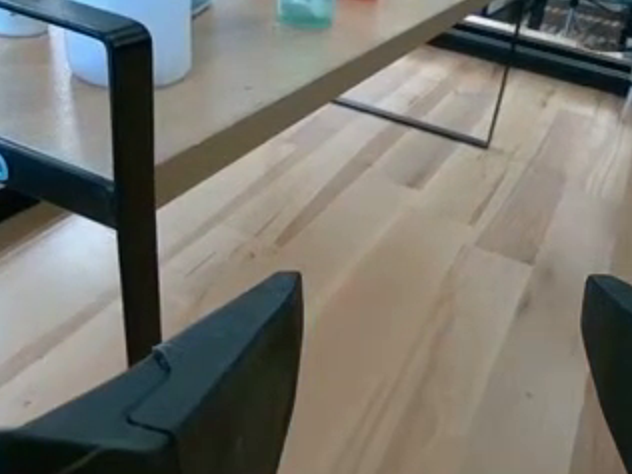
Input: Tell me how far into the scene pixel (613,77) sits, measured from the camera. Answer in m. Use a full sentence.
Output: The z-distance from the camera to pixel (613,77) is 0.653 m.
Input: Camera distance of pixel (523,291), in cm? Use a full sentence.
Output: The z-distance from the camera to pixel (523,291) is 36.0 cm.
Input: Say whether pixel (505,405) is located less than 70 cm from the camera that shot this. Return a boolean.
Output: True
